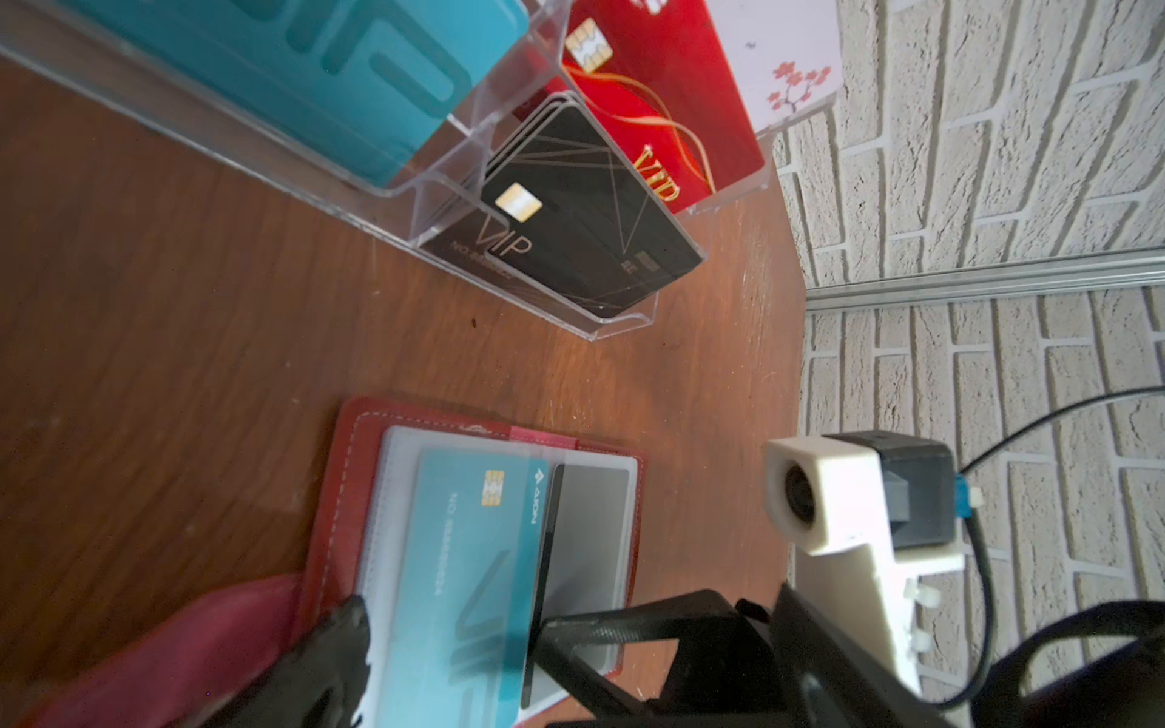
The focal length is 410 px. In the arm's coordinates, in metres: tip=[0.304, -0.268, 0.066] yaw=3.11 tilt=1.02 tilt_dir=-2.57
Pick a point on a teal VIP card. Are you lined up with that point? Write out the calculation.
Teal VIP card: pixel (459, 638)
Spot straight below the gripper: (449, 568)
Gap right in the picture ≈ 0.005 m
Gap up in the picture ≈ -0.021 m
Picture right, in the arm's axes = (cos(yaw), sin(yaw)) = (cos(3.11), sin(3.11)) = (-1.000, 0.032)
Picture up, in the arm's axes = (-sin(yaw), cos(yaw)) = (-0.032, -1.000)
Move = gap right × picture right + gap up × picture up = 0.005 × (-1.000, 0.032) + (-0.021) × (-0.032, -1.000) = (-0.004, 0.021) m
Target = tip + move = (0.304, -0.268) + (-0.004, 0.021) = (0.300, -0.247) m
Length of the move = √((-0.004)² + 0.021²) = 0.021 m
Lined up (within 0.02 m)? 0.021 ≥ 0.02, so no
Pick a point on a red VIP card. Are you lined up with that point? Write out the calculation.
Red VIP card: pixel (653, 43)
Spot straight below the gripper: (449, 568)
Gap right in the picture ≈ 0.019 m
Gap up in the picture ≈ 0.133 m
Picture right, in the arm's axes = (cos(yaw), sin(yaw)) = (cos(3.11), sin(3.11)) = (-1.000, 0.032)
Picture up, in the arm's axes = (-sin(yaw), cos(yaw)) = (-0.032, -1.000)
Move = gap right × picture right + gap up × picture up = 0.019 × (-1.000, 0.032) + 0.133 × (-0.032, -1.000) = (-0.023, -0.132) m
Target = tip + move = (0.304, -0.268) + (-0.023, -0.132) = (0.281, -0.400) m
Length of the move = √((-0.023)² + (-0.132)²) = 0.134 m
Lined up (within 0.02 m)? 0.134 ≥ 0.02, so no
